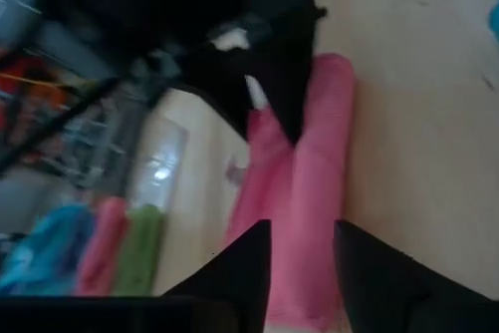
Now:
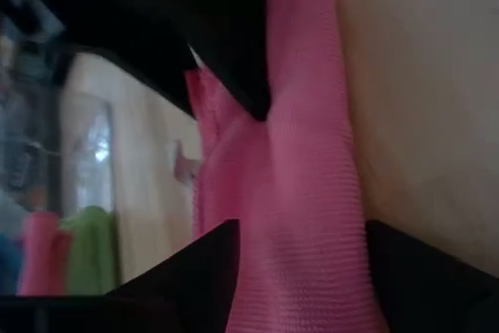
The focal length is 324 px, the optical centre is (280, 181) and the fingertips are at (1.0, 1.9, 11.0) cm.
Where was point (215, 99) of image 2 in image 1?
[266, 130]
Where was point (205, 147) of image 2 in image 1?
[251, 162]
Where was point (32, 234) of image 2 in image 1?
[107, 212]
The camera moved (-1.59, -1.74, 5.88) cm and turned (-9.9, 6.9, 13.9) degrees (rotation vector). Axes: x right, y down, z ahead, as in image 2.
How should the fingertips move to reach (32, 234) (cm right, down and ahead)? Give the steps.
Same point in image 1: (107, 212)
Lens distortion: small, but the point shifts too little to triangulate reliably
Estimated depth ≈ 23.6 cm
Right of the camera ≈ -18.4 cm
Down from the camera ≈ 4.0 cm
Offset = (right, down, depth) - fingertips = (-18.4, 4.0, 23.6) - (1.0, 1.9, 11.0) = (-19.4, 2.1, 12.6) cm
Between the fingers? no
